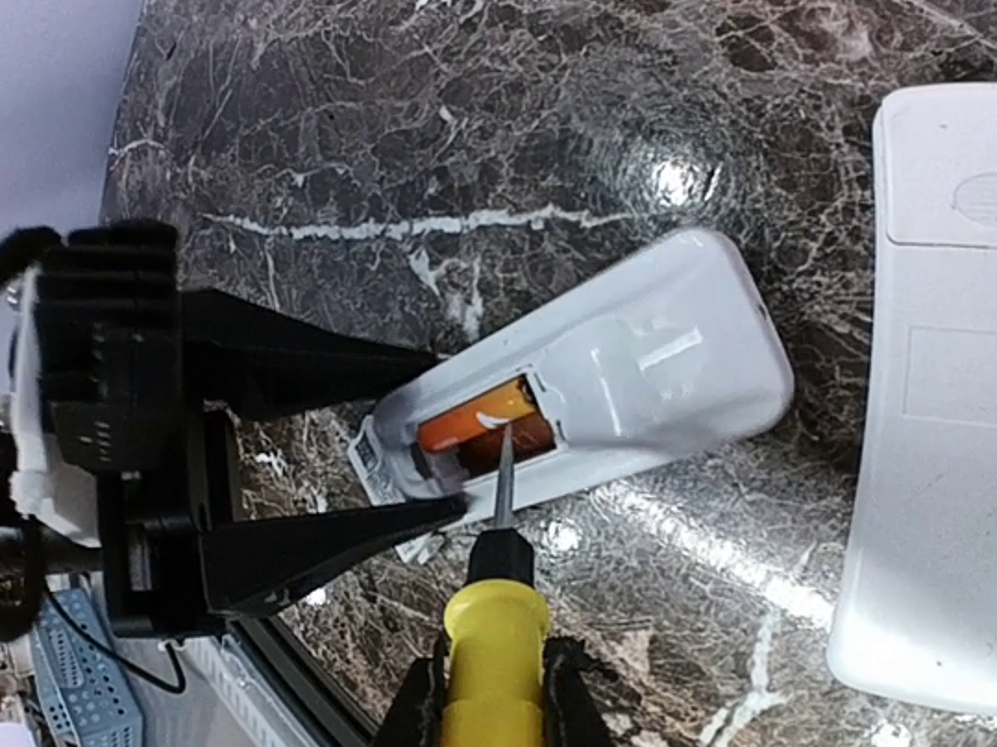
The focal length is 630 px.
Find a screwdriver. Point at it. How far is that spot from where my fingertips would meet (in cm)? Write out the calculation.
Where the fingertips would meet: at (493, 684), depth ≈ 9.4 cm
Screwdriver: at (498, 620), depth ≈ 9.9 cm
Ahead = object depth - fingertip depth = 9.9 - 9.4 = 0.5 cm
Right of the fingertips ≈ 0.1 cm
Down from the fingertips ≈ -0.9 cm
Straight-line distance = sqrt(ahead^2 + right^2 + down^2) = sqrt(0.5^2 + 0.1^2 + (-0.9)^2) = 1.0 cm
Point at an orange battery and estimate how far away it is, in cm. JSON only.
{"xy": [505, 404], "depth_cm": 17.3}
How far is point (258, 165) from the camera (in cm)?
29.8
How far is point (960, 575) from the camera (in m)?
0.100
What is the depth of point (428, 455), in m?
0.193
